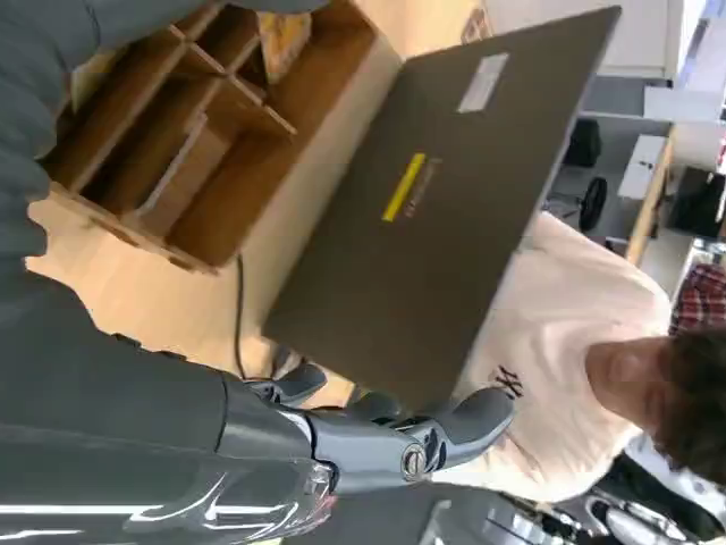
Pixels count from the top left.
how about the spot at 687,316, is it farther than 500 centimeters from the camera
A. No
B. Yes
A
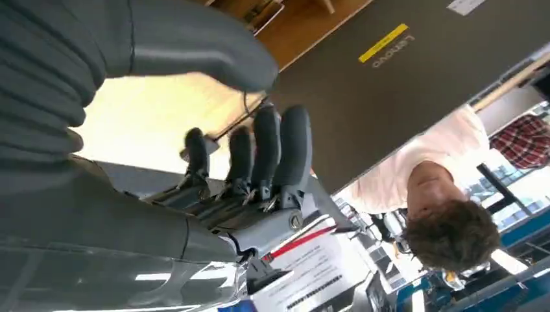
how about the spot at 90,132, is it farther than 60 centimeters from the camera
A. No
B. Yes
A
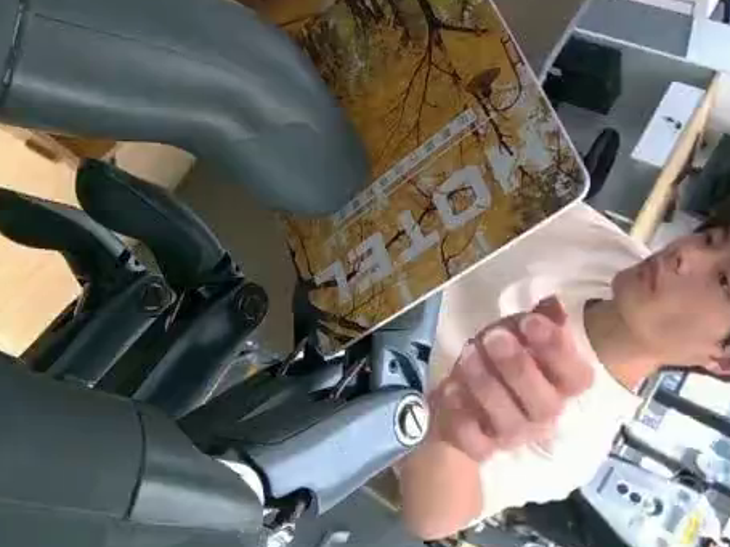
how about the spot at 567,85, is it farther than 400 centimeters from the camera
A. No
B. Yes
A
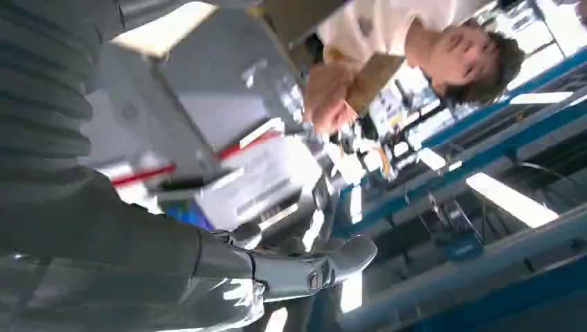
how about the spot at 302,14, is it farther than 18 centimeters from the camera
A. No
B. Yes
B
